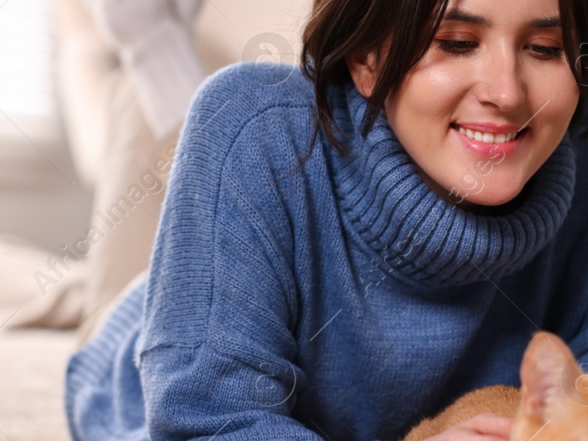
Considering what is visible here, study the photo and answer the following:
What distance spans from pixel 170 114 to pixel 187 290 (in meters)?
1.00

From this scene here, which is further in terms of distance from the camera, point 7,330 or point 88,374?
point 7,330

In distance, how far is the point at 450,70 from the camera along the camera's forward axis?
894 millimetres

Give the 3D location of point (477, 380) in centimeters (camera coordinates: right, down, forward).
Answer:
(22, 19, 109)

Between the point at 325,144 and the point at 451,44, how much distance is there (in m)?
0.21

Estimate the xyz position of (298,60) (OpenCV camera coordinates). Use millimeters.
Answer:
(7, -185, 1087)

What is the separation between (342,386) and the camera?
1058 millimetres

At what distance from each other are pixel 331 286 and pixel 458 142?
226mm

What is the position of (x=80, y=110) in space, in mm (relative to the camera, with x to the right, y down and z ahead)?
(-533, -278, 2460)

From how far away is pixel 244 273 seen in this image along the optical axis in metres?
0.96

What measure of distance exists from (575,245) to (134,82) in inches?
47.5

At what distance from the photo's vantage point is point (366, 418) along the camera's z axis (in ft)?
3.53

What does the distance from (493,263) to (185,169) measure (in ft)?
1.13

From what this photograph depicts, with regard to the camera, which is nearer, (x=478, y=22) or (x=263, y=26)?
(x=478, y=22)

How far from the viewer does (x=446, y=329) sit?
1.03 metres

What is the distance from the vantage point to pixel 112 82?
7.55 ft

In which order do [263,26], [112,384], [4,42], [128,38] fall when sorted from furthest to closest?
[4,42], [263,26], [128,38], [112,384]

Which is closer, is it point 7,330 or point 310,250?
point 310,250

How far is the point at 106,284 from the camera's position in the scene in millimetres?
1929

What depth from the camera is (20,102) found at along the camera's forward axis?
359cm

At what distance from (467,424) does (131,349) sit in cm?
64

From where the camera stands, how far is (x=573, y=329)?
1.09m

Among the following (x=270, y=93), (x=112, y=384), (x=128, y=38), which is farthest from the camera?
(x=128, y=38)
